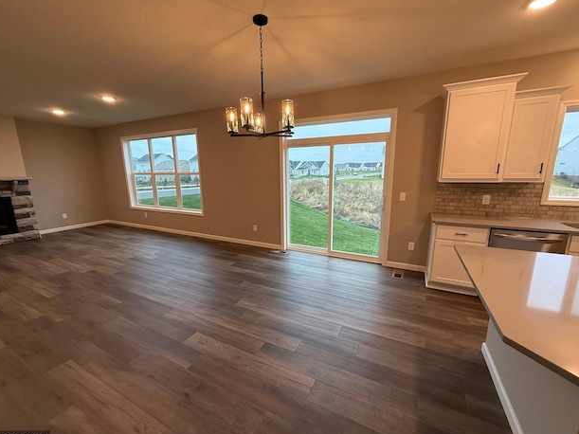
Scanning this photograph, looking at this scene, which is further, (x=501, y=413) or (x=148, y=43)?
(x=148, y=43)

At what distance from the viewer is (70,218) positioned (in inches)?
245

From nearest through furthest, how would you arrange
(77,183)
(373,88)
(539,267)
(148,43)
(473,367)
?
(539,267) → (473,367) → (148,43) → (373,88) → (77,183)

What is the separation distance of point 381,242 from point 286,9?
10.0 feet

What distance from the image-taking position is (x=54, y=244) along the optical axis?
194 inches

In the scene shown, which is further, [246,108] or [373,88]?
[373,88]

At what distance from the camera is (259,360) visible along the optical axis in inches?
73.4

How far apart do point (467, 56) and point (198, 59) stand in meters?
2.96

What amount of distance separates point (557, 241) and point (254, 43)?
3553 mm

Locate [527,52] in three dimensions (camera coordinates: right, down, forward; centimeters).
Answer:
(252, -174, 252)

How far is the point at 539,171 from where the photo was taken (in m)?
2.56

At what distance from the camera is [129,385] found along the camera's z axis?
1.66m

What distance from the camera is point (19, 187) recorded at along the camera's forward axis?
203 inches

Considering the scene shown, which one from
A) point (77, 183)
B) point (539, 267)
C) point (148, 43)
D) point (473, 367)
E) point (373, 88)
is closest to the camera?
point (539, 267)

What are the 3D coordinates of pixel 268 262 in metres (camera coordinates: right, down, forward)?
(-0.34, 0.74, 3.89)

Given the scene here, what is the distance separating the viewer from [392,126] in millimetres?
3334

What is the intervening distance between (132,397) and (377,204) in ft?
11.5

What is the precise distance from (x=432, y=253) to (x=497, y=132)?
1.50 m

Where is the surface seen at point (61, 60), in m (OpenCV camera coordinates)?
(-2.51, -1.72, 2.65)

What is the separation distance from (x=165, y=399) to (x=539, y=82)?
4563 mm

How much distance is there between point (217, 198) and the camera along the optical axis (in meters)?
5.06

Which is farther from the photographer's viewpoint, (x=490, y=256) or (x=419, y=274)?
(x=419, y=274)

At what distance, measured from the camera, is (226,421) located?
1415 mm
